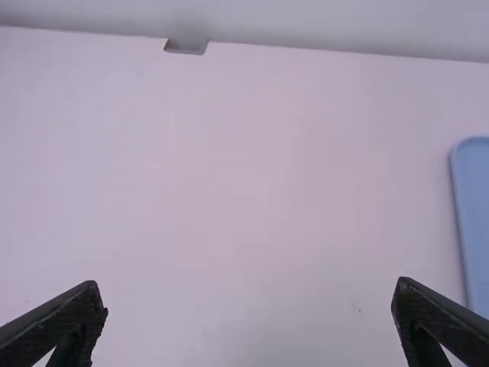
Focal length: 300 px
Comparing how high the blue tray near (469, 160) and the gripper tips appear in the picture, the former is higher.
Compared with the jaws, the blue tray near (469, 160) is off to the right.
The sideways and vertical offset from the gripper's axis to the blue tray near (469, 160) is 24.9 centimetres to the right and 4.5 centimetres down.
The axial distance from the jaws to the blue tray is 24.3 centimetres.
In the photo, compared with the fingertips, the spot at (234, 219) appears higher.
